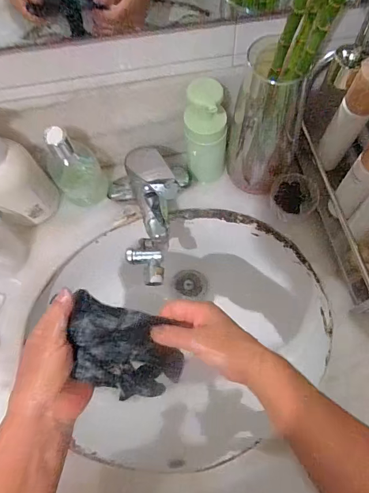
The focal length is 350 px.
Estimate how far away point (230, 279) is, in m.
0.501
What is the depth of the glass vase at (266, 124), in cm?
46.3
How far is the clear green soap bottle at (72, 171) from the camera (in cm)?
48.9
